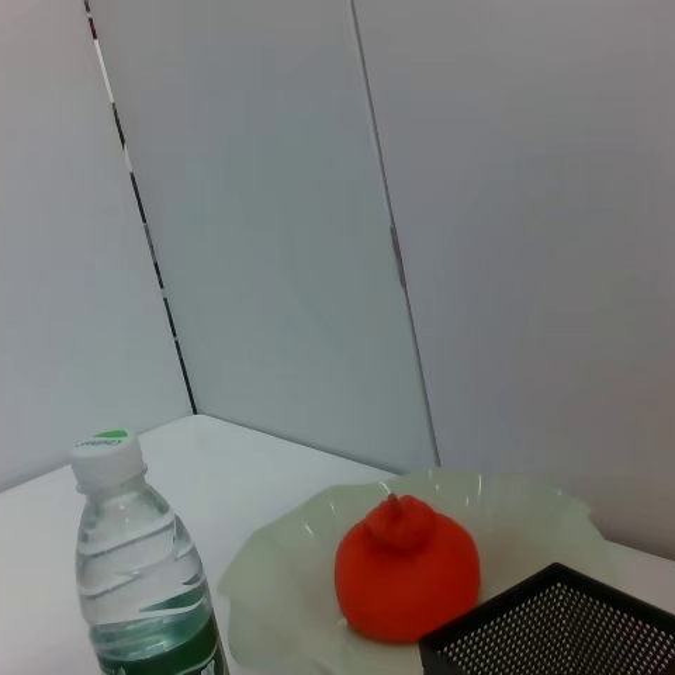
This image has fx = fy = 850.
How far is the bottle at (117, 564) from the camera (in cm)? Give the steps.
True size ≈ 5.6 cm
Endpoints: (76, 575), (193, 546)
Apparent size = √((193 − 76)² + (575 − 546)²) = 121 px
Depth = focal length × true size ÷ apparent size = 850 × 5.6 ÷ 121 = 39.3 cm
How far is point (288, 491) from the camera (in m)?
0.74
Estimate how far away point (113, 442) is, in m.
0.40
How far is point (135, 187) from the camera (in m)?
0.96
